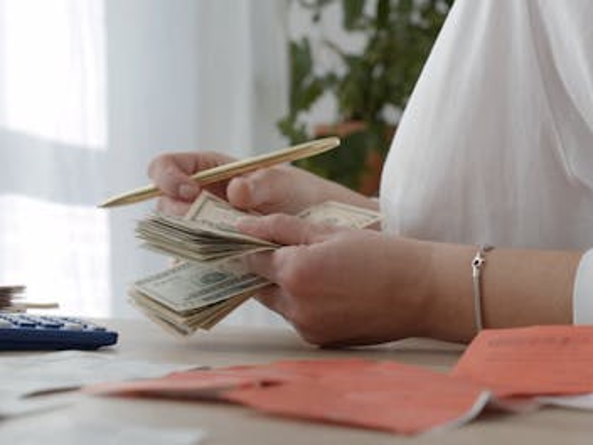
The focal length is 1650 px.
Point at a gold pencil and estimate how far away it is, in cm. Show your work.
Pixel: (231, 169)
Edges: (100, 206), (337, 140)
Apparent size = √((337 − 100)² + (206 − 140)²) = 246 px
Actual size ≈ 16.1 cm
Depth = focal length × actual size / apparent size = 1650 × 16.1 / 246 = 108.0 cm
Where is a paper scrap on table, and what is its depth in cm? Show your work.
Pixel: (329, 393)
Edges: (90, 386), (487, 400)
Apparent size = √((487 − 90)² + (400 − 386)²) = 397 px
Actual size ≈ 17.8 cm
Depth = focal length × actual size / apparent size = 1650 × 17.8 / 397 = 74.0 cm
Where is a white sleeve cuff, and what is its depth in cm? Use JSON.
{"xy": [592, 289], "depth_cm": 91.6}
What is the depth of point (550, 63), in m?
1.02
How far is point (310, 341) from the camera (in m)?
1.00
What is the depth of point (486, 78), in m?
1.05
